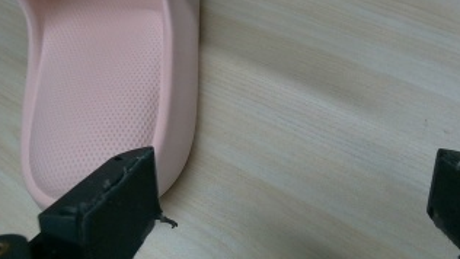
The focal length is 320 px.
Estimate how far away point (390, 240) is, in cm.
14.4
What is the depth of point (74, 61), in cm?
16.6
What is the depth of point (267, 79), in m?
0.179
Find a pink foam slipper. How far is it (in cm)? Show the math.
Pixel: (111, 88)
Edge pixels: (26, 88), (197, 88)
Size in the image = 197 - 26 = 171 px
True size ~ 8.9 cm
Distance = focal length * true size / size in the image = 320 * 8.9 / 171 = 16.7 cm
